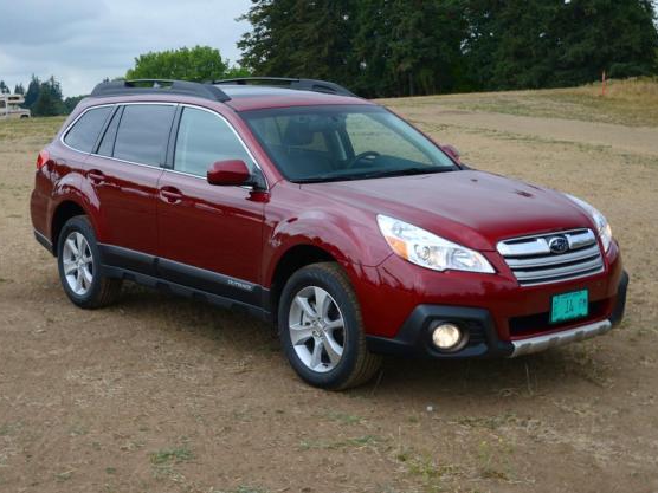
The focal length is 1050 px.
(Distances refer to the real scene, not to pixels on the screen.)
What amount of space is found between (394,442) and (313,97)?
110 inches

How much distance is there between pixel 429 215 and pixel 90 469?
2129mm

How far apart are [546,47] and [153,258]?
6802 centimetres

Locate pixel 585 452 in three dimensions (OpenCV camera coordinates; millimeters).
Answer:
(1191, 958, 4879)

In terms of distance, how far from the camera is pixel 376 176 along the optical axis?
20.7 feet

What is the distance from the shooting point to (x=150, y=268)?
7020mm

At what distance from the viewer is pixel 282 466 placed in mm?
4701

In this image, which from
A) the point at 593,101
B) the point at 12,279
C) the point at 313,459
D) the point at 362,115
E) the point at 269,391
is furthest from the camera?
the point at 593,101

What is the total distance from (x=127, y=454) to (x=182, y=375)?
1335 mm

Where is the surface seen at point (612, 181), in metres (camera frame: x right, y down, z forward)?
(4.41, -1.01, 16.34)

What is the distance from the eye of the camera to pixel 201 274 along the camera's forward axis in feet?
21.5

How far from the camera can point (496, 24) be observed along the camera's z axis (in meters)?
74.9

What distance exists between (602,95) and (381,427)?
1529 inches

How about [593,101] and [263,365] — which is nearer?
[263,365]

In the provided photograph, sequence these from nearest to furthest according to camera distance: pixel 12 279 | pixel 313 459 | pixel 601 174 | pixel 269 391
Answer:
pixel 313 459 → pixel 269 391 → pixel 12 279 → pixel 601 174

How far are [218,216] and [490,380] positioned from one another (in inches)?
74.4

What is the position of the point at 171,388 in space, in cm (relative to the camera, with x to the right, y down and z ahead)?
(-89, 80, 589)

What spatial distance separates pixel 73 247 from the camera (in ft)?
25.8

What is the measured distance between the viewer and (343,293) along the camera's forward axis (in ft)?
18.0

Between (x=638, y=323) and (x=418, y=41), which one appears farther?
(x=418, y=41)

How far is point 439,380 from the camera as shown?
6.05m

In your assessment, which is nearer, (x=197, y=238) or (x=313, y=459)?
(x=313, y=459)

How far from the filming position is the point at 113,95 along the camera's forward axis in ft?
25.9
